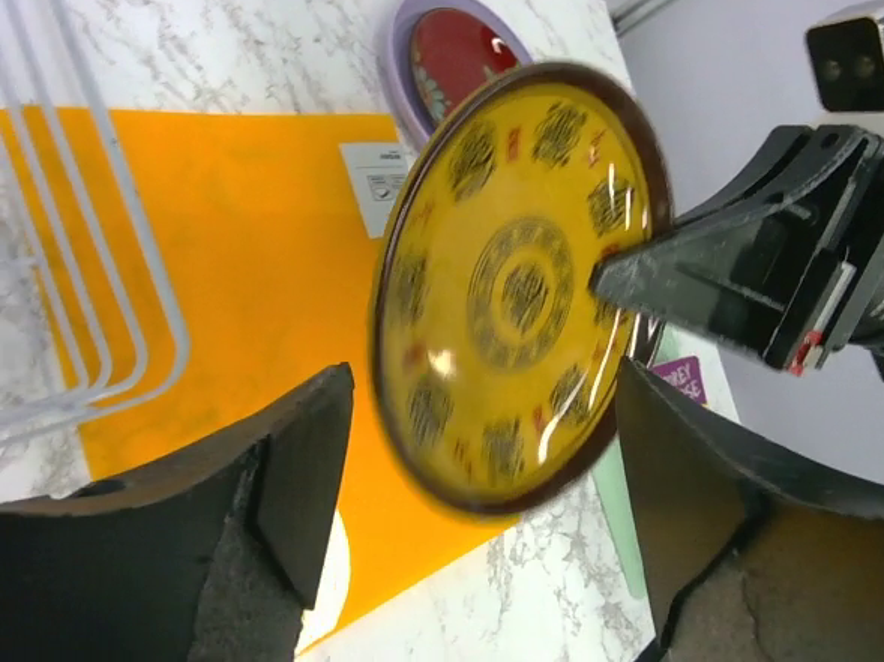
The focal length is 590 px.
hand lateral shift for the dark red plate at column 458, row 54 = Left by 0.025 m
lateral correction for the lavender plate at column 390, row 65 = Left
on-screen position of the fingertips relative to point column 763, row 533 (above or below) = Above
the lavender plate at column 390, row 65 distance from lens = 0.449 m
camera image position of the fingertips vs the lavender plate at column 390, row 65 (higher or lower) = Lower
